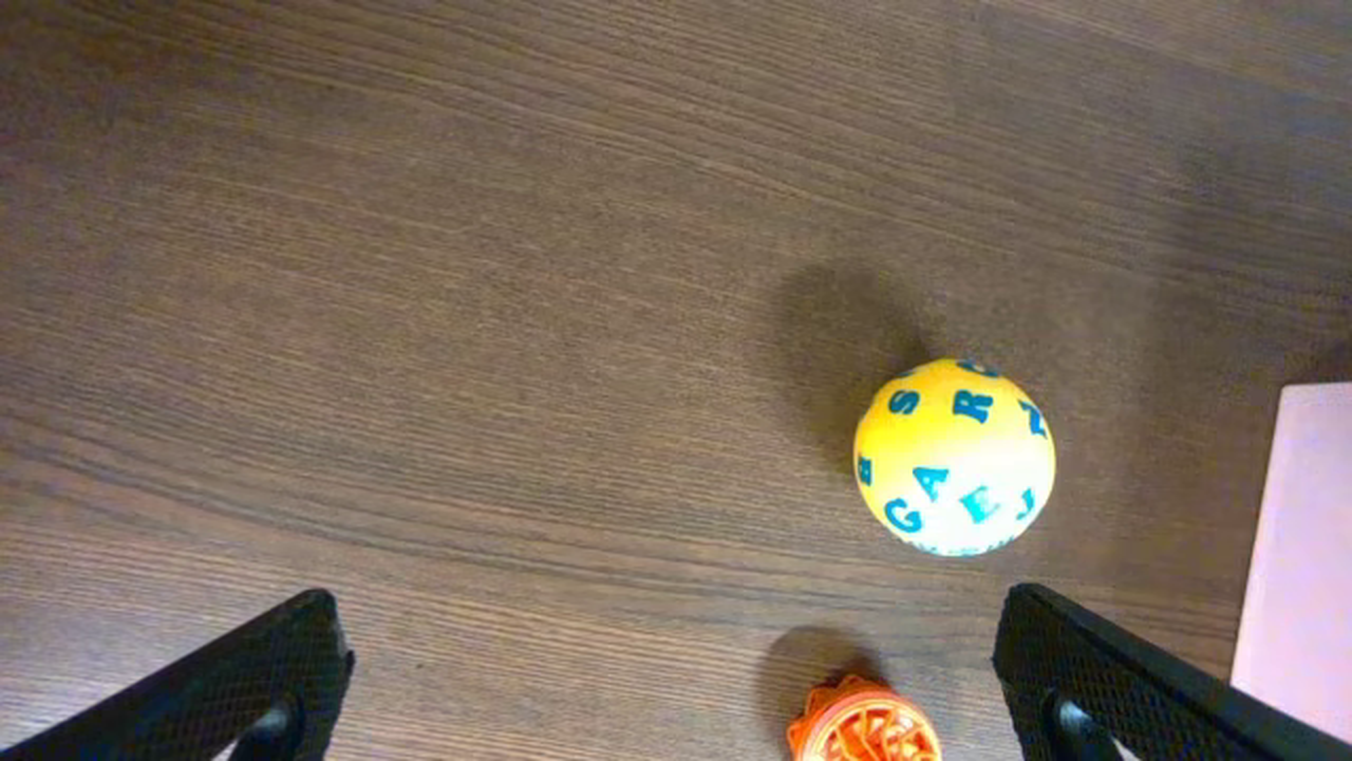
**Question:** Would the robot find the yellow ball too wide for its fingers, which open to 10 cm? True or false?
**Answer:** False

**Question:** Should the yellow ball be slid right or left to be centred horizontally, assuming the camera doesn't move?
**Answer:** Left

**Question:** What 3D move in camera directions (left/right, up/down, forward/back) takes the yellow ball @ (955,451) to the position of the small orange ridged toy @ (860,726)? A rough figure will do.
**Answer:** Left 2 cm, down 10 cm, forward 3 cm

